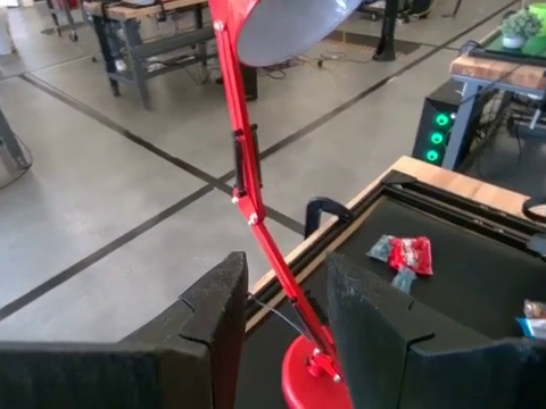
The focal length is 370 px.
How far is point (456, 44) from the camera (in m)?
4.580
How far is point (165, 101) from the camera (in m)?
3.629
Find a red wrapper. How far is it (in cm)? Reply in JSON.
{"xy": [408, 253], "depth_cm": 65.6}
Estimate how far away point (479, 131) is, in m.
2.268
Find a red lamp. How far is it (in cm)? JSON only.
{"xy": [267, 30], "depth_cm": 28.6}
